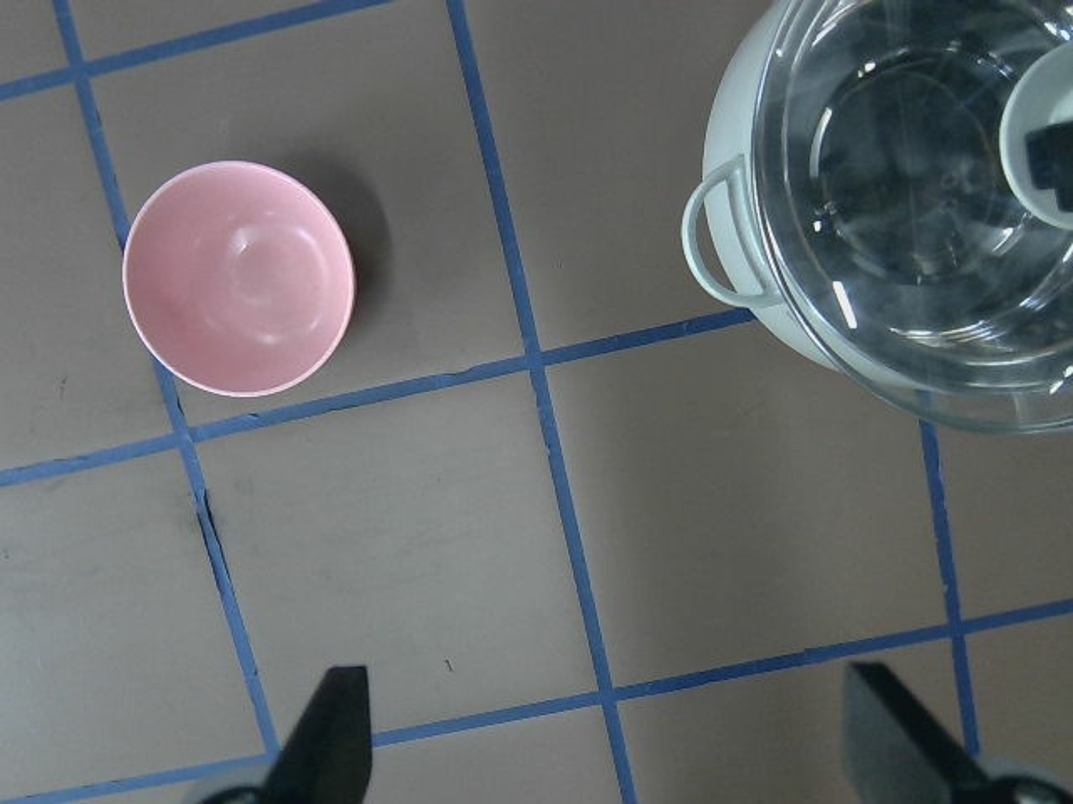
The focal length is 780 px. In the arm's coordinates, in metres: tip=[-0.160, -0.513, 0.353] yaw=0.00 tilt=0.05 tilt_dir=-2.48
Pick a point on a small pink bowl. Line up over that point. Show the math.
Small pink bowl: at (237, 260)
Going straight down, the gripper lands at: (581, 418)
Offset right in the picture ≈ -0.217 m
Offset up in the picture ≈ 0.104 m
Picture right, in the arm's axes = (cos(yaw), sin(yaw)) = (cos(0.00), sin(0.00)) = (1.000, 0.000)
Picture up, in the arm's axes = (-sin(yaw), cos(yaw)) = (0.000, 1.000)
Move = offset right * picture right + offset up * picture up = -0.217 * (1.000, 0.000) + 0.104 * (0.000, 1.000) = (-0.217, 0.104) m
New position = tip + move = (-0.160, -0.513) + (-0.217, 0.104) = (-0.377, -0.409) m
Distance to move = sqrt((-0.217)^2 + 0.104^2) = 0.241 m
Lined up to begin with (within 0.02 m)? 0.241 >= 0.02, so no
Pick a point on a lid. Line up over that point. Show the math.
Lid: at (926, 275)
Going straight down, the gripper lands at: (581, 418)
Offset right in the picture ≈ 0.199 m
Offset up in the picture ≈ 0.089 m
Picture right, in the arm's axes = (cos(yaw), sin(yaw)) = (cos(0.00), sin(0.00)) = (1.000, 0.000)
Picture up, in the arm's axes = (-sin(yaw), cos(yaw)) = (0.000, 1.000)
Move = offset right * picture right + offset up * picture up = 0.199 * (1.000, 0.000) + 0.089 * (0.000, 1.000) = (0.199, 0.089) m
New position = tip + move = (-0.160, -0.513) + (0.199, 0.089) = (0.039, -0.424) m
Distance to move = sqrt(0.199^2 + 0.089^2) = 0.218 m
Lined up to begin with (within 0.02 m)? 0.218 >= 0.02, so no
